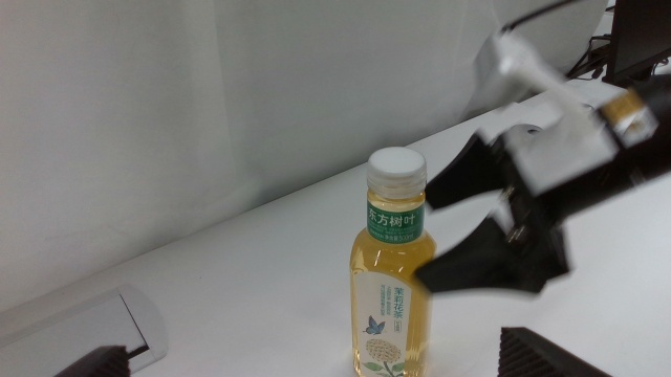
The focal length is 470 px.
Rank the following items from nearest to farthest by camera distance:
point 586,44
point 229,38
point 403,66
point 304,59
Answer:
point 229,38, point 304,59, point 403,66, point 586,44

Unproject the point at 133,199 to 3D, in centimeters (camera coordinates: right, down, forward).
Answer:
(-22.2, 0.9, 51.2)

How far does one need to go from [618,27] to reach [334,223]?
605 mm

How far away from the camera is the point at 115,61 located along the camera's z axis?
1.407 feet

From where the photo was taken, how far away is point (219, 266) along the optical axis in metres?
0.496

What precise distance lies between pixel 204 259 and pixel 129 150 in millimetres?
135

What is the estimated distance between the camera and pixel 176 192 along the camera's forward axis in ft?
1.779

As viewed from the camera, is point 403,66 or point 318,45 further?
point 403,66

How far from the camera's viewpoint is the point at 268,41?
1.737 feet

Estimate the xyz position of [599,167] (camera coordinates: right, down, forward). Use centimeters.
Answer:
(12.9, -1.2, 23.8)

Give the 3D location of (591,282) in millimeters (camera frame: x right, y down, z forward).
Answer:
(244, 88, 462)

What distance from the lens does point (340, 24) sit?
1.917ft

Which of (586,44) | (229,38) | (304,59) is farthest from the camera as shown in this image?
(586,44)

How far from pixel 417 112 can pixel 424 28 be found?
5.21 inches

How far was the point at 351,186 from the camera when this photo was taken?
1.889 feet

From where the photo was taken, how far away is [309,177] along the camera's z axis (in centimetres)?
67.0

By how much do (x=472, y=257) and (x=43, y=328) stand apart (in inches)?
16.45

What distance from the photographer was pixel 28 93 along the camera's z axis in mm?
399

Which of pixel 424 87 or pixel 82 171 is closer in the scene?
pixel 82 171

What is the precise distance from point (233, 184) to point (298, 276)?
172mm

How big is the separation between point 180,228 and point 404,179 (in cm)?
38.7

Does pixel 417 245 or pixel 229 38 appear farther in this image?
pixel 229 38

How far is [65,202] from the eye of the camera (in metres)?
0.465
